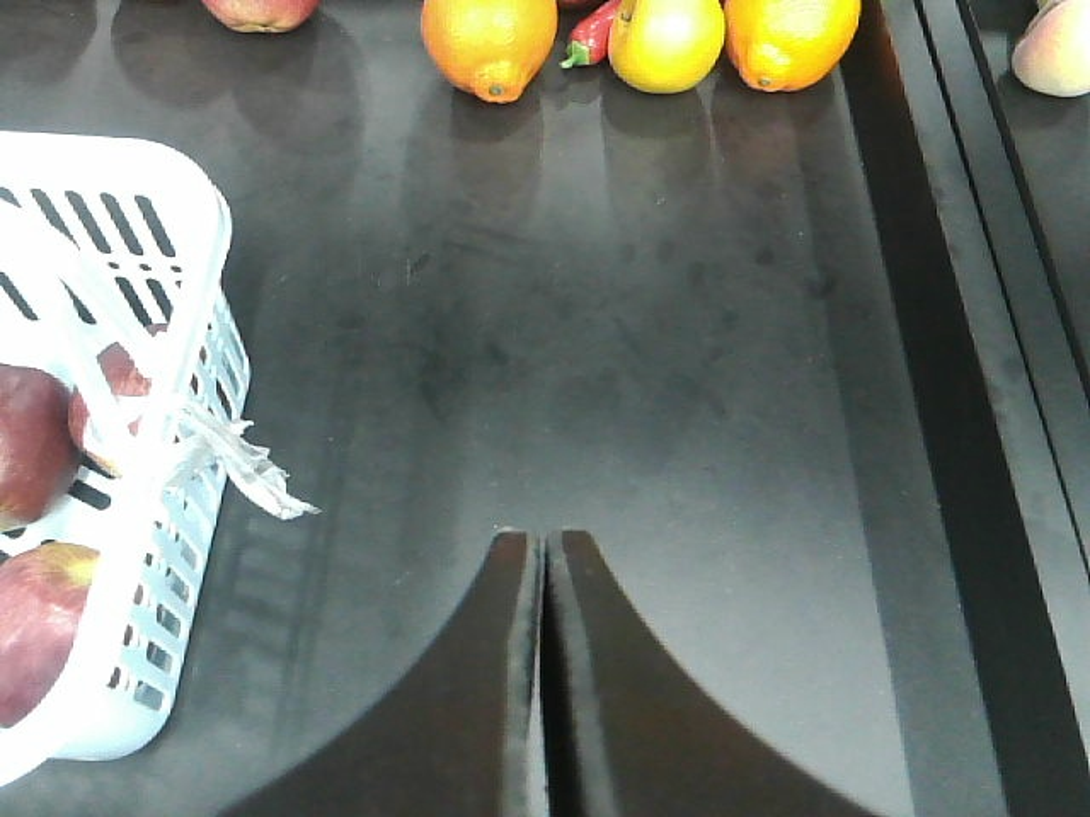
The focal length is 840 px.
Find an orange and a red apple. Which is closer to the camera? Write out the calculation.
Orange: pixel (489, 46), depth: about 57.0 cm
Red apple: pixel (43, 579), depth: about 36.7 cm
Depths: 36.7 < 57.0
Closer to the camera: red apple
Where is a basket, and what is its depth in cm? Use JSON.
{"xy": [96, 203], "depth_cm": 39.7}
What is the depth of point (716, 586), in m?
0.460
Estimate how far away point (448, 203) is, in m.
0.582
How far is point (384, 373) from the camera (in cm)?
51.4
